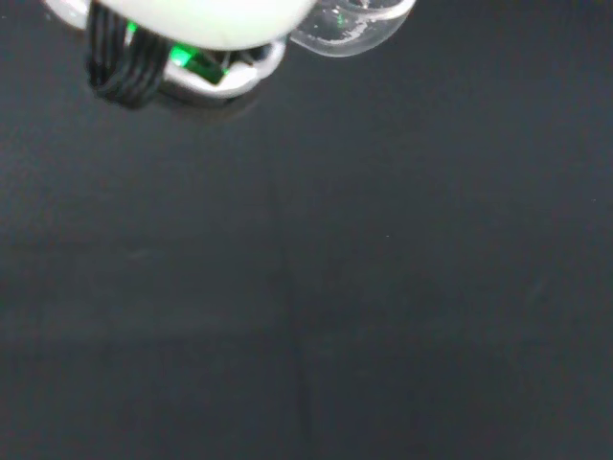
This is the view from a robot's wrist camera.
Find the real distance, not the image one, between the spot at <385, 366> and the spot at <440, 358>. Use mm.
42 millimetres
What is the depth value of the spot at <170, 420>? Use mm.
349 millimetres
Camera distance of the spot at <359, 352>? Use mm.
401 millimetres
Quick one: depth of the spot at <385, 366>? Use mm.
401 millimetres
